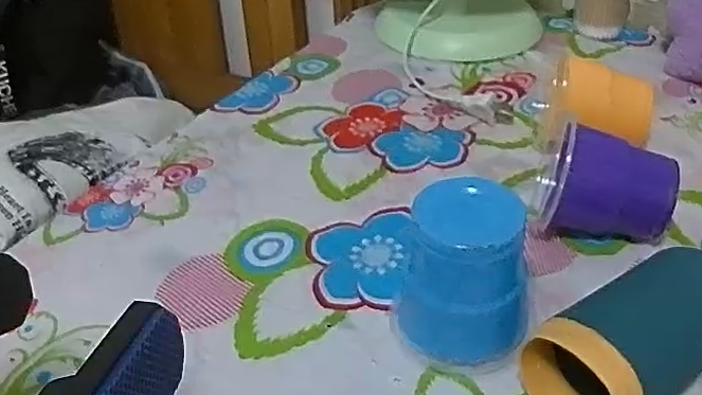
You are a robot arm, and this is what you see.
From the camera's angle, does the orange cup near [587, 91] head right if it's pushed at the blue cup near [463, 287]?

no

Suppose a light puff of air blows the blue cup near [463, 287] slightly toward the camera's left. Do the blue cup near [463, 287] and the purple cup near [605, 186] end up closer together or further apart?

further apart

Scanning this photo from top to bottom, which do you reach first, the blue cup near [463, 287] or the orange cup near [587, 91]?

the orange cup

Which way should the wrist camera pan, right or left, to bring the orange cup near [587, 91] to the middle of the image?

right

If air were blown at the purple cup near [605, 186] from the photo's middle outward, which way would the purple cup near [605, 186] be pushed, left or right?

right

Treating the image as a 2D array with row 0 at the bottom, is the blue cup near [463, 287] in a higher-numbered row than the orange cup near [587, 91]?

no

